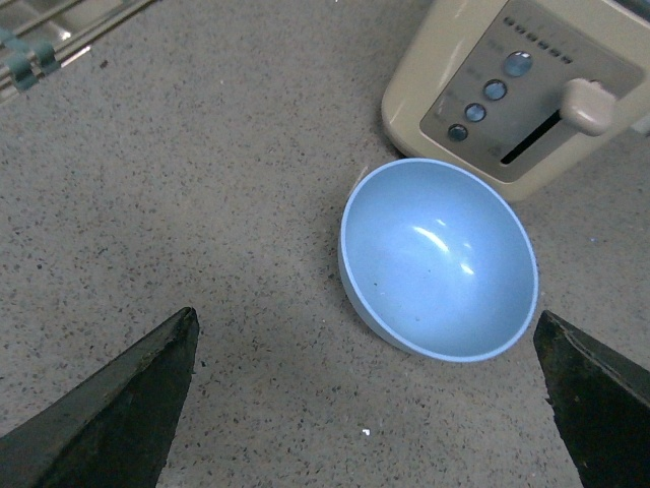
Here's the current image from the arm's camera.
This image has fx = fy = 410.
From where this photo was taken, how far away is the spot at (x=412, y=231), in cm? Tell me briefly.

Approximately 30.8 cm.

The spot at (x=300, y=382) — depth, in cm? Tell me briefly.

Depth: 24.6 cm.

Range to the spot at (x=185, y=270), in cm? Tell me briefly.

About 25.6 cm from the camera.

